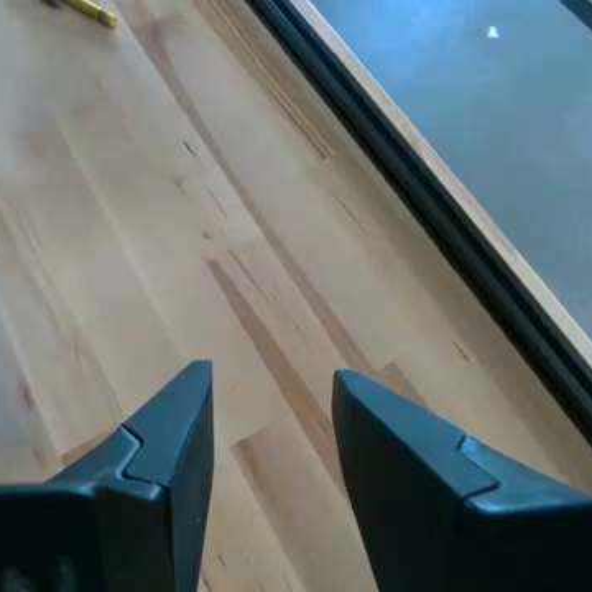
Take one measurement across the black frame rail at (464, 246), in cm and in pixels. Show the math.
Actual span ≈ 2.4 cm
Opposite edges: (450, 259), (480, 234)
Apparent span = sqrt((480 - 450)^2 + (259 - 234)^2) = 39 px
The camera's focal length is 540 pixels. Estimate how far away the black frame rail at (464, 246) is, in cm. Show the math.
Distance from the camera = focal length * actual span / apparent span = 540 * 2.4 / 39 = 33.2 cm
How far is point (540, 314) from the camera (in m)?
0.324
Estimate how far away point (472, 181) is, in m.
1.358
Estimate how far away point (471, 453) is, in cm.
7.1
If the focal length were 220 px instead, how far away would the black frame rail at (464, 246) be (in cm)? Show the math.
Distance from the camera = focal length * actual span / apparent span = 220 * 2.4 / 39 = 13.5 cm
